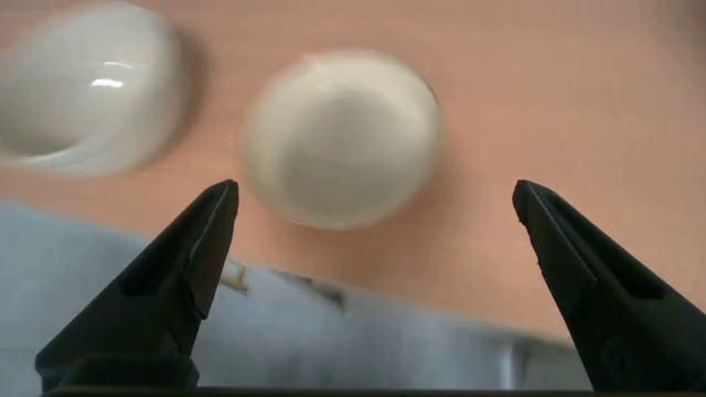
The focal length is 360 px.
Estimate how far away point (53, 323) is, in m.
0.644
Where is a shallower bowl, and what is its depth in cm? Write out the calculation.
Pixel: (343, 139)
Opposite edges: (243, 140), (442, 140)
Span in pixels = 442 - 243 = 199 px
Actual span ~ 14.3 cm
Depth = focal length * actual span / span in pixels = 360 * 14.3 / 199 = 25.9 cm
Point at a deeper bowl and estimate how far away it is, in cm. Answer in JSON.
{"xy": [82, 89], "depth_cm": 31.0}
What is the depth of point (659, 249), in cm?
20.7
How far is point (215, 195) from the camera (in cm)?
10.3
